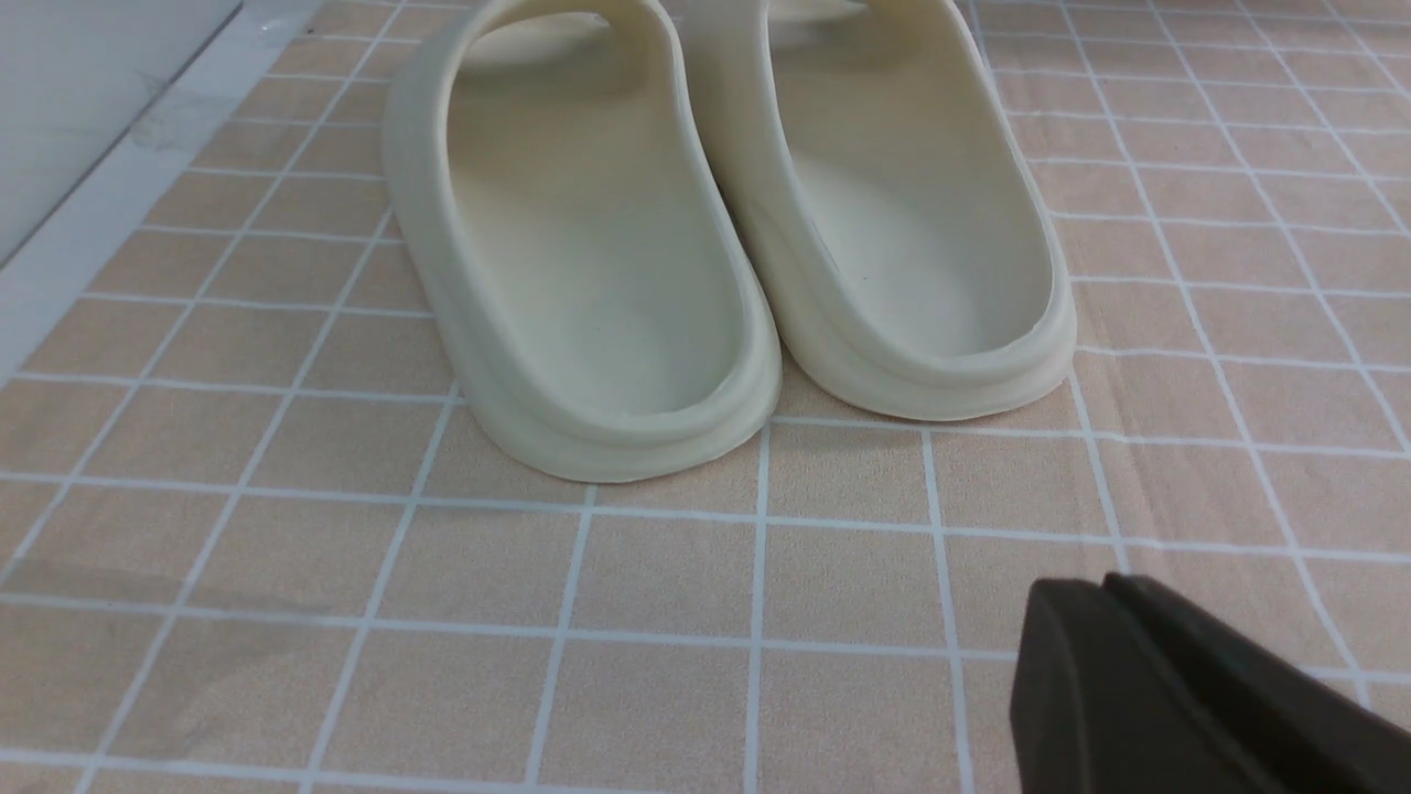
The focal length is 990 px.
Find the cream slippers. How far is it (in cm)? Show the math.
Pixel: (717, 222)
Edge pixels: (426, 289), (717, 191)
Apparent size = sqrt((717 - 426)**2 + (289 - 191)**2) = 307 px
Physical size ~ 9.6 cm
Depth = focal length * physical size / apparent size = 990 * 9.6 / 307 = 31.0 cm
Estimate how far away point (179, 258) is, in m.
0.370
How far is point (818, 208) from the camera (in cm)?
35.2
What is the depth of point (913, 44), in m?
0.367
